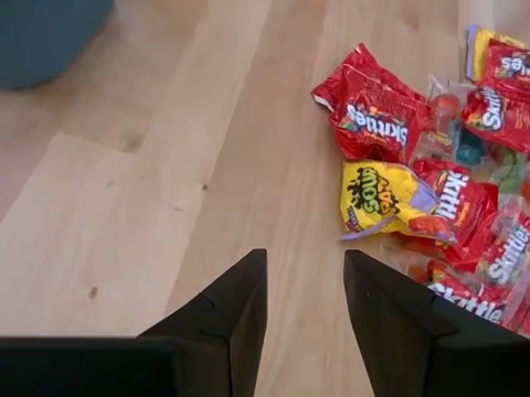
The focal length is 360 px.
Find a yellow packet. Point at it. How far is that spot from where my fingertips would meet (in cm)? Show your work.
Where the fingertips would meet: at (313, 264), depth ≈ 11.0 cm
Yellow packet: at (389, 200), depth ≈ 22.7 cm
Forward = object depth - fingertip depth = 22.7 - 11.0 = 11.7 cm
Right of the fingertips ≈ 5.9 cm
Down from the fingertips ≈ -2.0 cm
Straight-line distance = √(forward² + right² + down²) = √(11.7² + 5.9² + (-2.0)²) = 13.3 cm
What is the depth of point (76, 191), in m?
0.199
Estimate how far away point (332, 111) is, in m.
0.262
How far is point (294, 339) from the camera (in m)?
0.202
